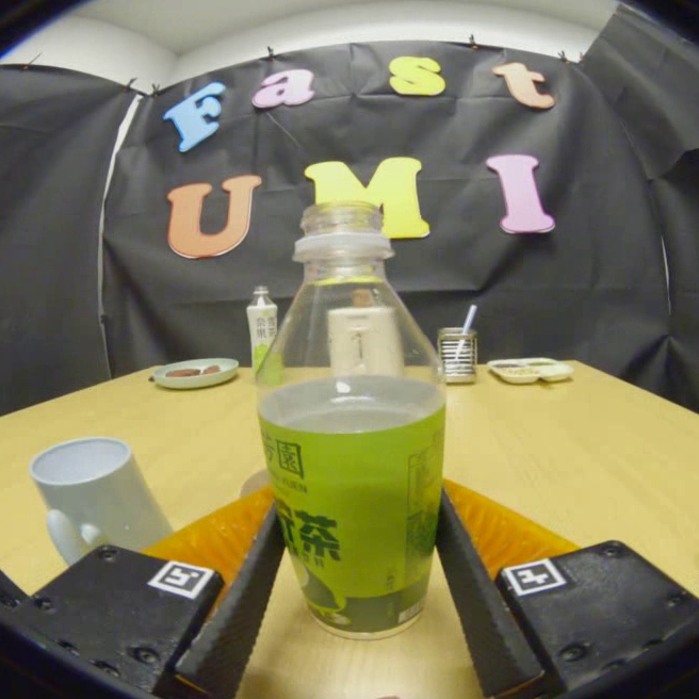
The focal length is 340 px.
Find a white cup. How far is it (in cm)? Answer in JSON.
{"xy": [103, 517], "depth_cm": 11.9}
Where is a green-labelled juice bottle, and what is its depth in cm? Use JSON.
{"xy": [350, 373], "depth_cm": 10.0}
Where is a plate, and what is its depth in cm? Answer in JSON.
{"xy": [184, 381], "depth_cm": 61.4}
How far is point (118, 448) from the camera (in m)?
0.17
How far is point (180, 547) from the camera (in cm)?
8.4
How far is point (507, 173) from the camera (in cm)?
73.3
